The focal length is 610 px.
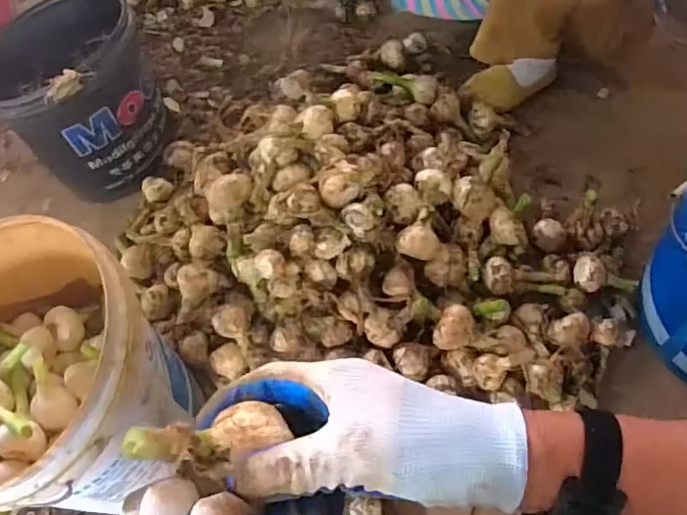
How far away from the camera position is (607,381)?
0.854 metres

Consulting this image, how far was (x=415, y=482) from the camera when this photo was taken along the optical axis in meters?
0.273

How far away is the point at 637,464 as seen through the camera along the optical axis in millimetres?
261

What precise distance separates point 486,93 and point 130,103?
0.634 m

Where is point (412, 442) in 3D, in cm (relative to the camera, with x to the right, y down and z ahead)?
(3.3, 8.6, 27.4)

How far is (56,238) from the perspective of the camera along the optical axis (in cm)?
71.2

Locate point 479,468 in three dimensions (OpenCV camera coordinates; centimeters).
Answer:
(6.7, 9.9, 27.4)

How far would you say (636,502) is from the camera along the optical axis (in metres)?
0.263

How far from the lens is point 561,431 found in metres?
0.274

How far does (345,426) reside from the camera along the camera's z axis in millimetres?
286

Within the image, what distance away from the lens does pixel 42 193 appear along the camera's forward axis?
117.3 cm

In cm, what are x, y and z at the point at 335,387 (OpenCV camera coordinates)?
(-0.4, 6.6, 30.3)

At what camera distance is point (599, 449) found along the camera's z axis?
270 mm
